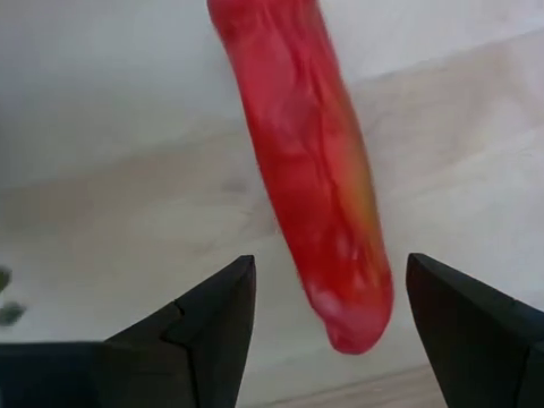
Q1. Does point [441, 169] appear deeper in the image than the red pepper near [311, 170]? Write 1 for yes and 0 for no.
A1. 1

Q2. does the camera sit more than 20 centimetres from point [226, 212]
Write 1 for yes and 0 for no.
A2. 0

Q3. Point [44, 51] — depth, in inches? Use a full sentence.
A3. Point [44, 51] lies at roughly 5.6 inches from the camera.

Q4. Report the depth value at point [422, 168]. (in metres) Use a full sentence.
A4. Looking through the camera, point [422, 168] is about 0.128 metres away.

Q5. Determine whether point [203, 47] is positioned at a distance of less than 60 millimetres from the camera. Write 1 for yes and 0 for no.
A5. 0

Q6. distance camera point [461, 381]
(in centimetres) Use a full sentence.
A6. Point [461, 381] sits 7.4 centimetres from the camera.

